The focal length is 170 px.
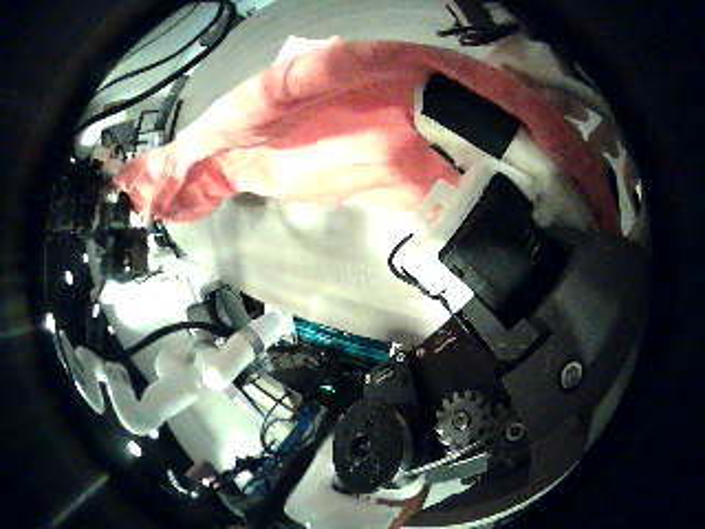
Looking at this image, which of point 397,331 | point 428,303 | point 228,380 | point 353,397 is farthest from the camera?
point 353,397

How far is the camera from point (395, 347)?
1.232ft

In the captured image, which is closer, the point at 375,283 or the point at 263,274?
the point at 375,283

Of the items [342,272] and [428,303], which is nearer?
[428,303]

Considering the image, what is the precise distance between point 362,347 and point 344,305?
0.703 feet

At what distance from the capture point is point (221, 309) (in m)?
1.39

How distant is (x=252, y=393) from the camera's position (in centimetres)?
308.1

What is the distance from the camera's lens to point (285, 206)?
0.940 ft

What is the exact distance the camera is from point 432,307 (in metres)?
0.23

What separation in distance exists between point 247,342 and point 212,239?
35.0cm

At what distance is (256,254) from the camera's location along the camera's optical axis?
365 mm

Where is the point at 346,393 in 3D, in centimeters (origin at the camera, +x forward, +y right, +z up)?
(40.8, 0.1, -39.4)

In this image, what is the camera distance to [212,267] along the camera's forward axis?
0.52 metres

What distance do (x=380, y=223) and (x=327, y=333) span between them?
39.1 cm

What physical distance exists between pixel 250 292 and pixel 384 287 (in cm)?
38.3

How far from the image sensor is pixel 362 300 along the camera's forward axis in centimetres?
27.9

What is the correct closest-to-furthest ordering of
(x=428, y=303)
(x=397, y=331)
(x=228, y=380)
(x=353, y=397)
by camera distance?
(x=428, y=303), (x=397, y=331), (x=228, y=380), (x=353, y=397)

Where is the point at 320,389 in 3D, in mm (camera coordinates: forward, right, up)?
(432, -81, -402)

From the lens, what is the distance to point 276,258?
13.30 inches

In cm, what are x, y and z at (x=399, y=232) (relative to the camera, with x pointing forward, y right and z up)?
(21.9, 7.3, 3.8)

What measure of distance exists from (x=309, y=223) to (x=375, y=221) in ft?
0.38

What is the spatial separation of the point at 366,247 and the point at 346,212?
0.06m

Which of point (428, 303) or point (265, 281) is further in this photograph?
point (265, 281)
